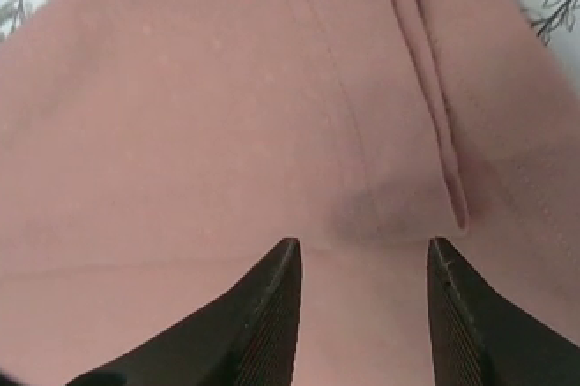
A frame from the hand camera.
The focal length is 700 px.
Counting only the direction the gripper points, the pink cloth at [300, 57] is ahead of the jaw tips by 4.7 cm.
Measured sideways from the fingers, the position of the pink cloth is 1.5 cm to the left.
